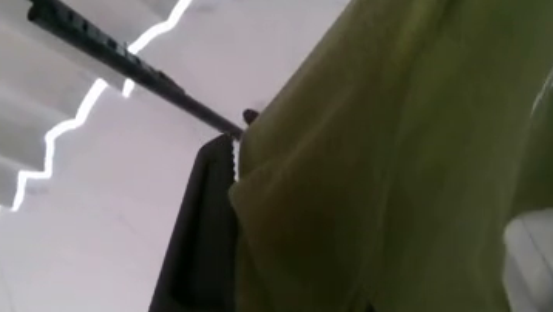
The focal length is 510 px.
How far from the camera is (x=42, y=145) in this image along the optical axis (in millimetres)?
1522

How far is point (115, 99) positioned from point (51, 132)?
25.3 centimetres

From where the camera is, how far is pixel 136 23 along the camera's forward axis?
1.445 meters

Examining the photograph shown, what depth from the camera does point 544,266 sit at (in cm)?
72.1

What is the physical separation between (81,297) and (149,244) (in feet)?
0.903

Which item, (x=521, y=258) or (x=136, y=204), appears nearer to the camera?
(x=521, y=258)

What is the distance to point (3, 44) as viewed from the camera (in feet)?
4.003

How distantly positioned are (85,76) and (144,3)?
27.7 centimetres

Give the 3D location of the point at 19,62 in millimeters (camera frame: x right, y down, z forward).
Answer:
(-706, -259, 1285)

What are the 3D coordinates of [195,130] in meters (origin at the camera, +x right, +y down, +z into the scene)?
(-0.220, -0.068, 1.326)

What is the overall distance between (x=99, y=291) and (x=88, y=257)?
4.25 inches

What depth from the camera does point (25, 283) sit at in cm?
144.2

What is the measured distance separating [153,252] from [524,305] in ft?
2.801

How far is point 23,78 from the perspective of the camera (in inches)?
52.36

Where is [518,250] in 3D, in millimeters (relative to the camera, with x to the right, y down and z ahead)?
(327, 131, 742)

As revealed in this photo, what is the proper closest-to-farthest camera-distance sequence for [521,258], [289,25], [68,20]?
1. [68,20]
2. [521,258]
3. [289,25]

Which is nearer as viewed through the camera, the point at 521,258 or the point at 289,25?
the point at 521,258

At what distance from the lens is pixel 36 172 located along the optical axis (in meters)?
1.530

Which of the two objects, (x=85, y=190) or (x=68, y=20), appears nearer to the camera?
(x=68, y=20)

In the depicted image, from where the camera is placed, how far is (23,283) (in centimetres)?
144.6

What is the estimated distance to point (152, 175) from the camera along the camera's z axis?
1349 mm

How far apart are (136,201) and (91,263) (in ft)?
0.741

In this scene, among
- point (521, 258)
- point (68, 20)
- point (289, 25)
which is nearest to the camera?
point (68, 20)
